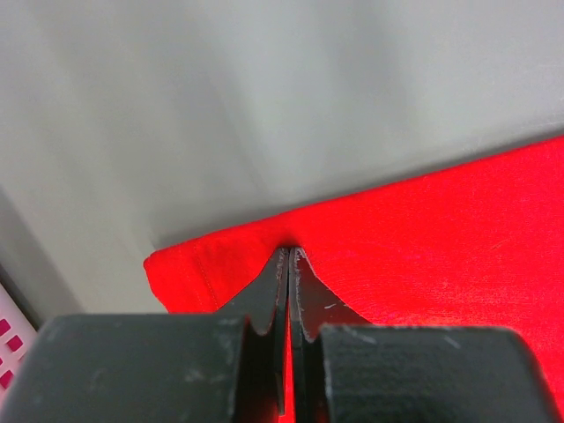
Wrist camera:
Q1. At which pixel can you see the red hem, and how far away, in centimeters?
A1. column 204, row 265, 15.5 centimetres

